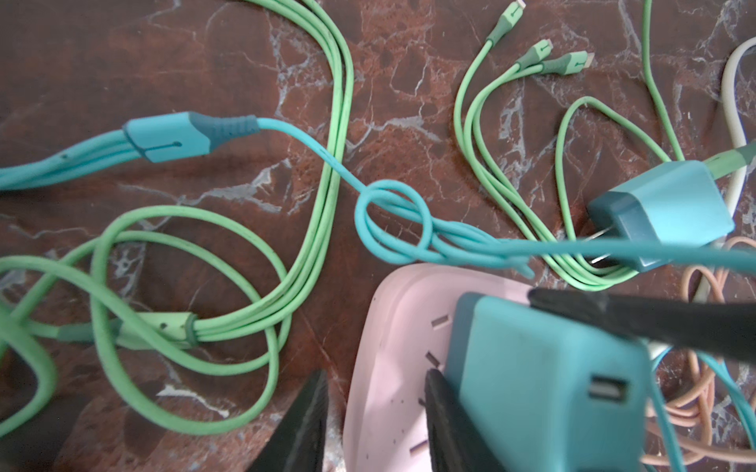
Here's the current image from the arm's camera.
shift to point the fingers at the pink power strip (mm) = right 12 and up 17
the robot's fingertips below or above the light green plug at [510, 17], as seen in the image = below
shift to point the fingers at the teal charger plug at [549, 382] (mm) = right 37 and up 36
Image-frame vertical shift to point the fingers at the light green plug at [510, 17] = up
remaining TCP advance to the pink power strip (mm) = 12
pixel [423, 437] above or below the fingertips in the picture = below
